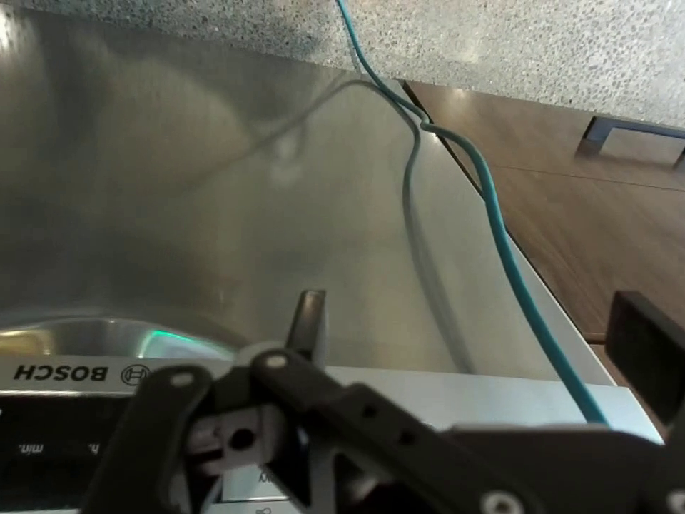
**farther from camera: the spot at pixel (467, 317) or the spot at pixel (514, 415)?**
spot at pixel (467, 317)

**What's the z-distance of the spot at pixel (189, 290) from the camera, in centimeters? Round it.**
32

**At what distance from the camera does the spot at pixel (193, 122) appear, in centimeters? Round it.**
54

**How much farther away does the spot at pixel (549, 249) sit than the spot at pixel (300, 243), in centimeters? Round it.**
7

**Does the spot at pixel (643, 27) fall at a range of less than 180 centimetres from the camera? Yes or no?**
yes

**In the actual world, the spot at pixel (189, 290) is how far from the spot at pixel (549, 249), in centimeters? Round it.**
31

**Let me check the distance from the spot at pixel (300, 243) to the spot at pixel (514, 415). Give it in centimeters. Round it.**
19

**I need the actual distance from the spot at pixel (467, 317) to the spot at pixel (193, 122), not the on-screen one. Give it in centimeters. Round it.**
35

